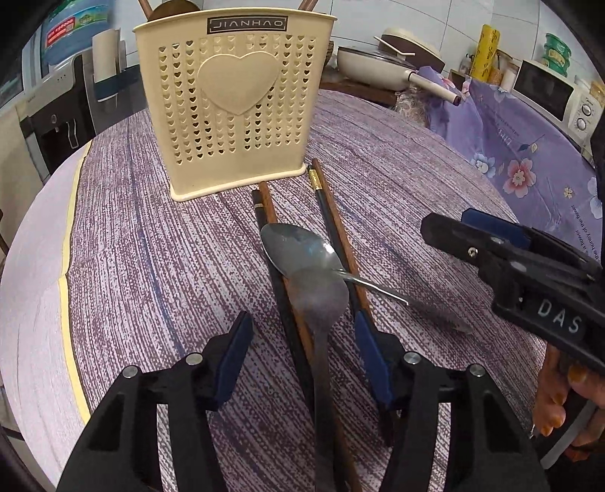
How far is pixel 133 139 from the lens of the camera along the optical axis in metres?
0.252

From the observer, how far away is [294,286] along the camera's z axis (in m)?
0.132

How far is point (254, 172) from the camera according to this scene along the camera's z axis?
0.194 meters

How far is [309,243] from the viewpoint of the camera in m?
0.144

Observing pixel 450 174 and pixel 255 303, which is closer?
pixel 255 303

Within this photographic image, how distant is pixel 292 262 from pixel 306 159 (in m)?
0.145

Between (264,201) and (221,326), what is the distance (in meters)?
0.104

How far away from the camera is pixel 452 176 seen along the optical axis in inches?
10.65

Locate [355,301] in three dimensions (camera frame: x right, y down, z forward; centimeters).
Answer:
(3.2, 2.9, 13.8)

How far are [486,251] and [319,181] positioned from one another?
0.156 metres

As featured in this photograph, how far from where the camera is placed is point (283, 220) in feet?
0.578

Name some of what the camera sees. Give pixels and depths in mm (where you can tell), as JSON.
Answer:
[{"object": "microwave", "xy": [556, 95]}, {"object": "floral cloth", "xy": [529, 159]}, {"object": "cream perforated utensil holder", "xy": [235, 106], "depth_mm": 135}, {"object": "pan", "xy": [378, 64], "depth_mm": 498}]

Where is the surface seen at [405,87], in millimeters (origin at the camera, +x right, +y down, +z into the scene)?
(344, -559, 572)

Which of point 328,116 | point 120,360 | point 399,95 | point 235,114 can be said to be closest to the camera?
point 120,360

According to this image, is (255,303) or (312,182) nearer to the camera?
(255,303)

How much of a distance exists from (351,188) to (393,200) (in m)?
0.043

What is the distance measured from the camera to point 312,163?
224 mm

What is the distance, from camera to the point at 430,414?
0.151ft
